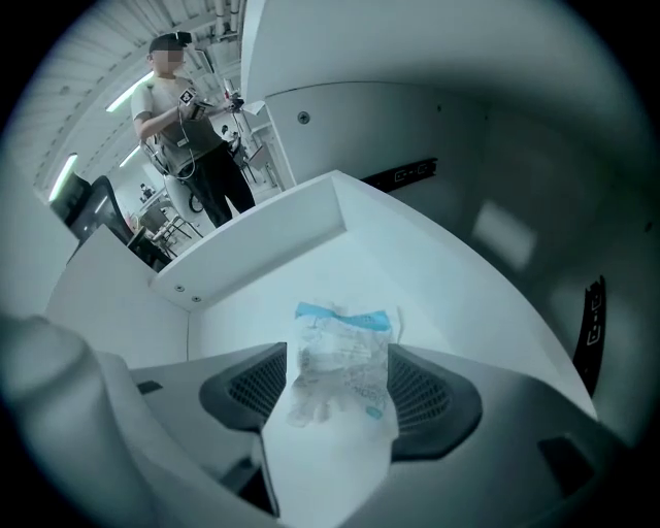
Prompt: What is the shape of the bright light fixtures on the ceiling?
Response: They are long and straight, like narrow bars.

Prompt: What's the distance to the open white drawer near [258, 242] from the camera position?
Response: 18.3 cm

Prompt: What's the straight distance from the open white drawer near [258, 242] over to the spot at [376, 352]?
Response: 17.9 cm

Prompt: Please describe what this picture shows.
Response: A wide-angle view from a gripper shows a white and blue plastic packet between its two dark jaws above an open white compartment, with a person standing in the background.

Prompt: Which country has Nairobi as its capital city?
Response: Nairobi is the capital city of Kenya.

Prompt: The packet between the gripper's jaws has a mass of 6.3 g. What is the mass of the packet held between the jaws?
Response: 6.3 g

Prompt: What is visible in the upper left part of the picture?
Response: A standing person wearing a cap is visible there.

